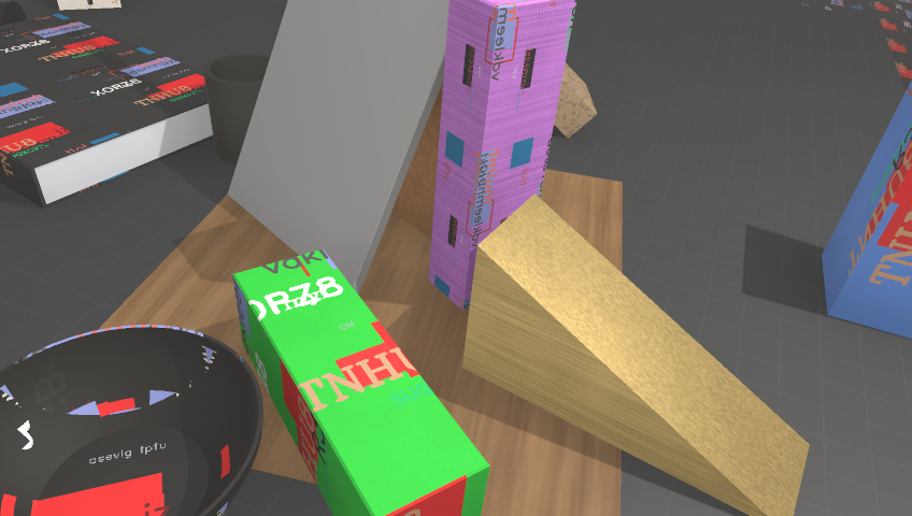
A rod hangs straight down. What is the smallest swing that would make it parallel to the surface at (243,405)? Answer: 28 degrees
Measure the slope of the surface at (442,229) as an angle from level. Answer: 90 degrees
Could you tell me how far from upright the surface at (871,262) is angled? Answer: 0 degrees
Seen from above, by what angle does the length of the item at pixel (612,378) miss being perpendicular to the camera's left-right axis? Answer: 61 degrees
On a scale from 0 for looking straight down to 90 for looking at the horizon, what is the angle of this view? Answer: 53 degrees
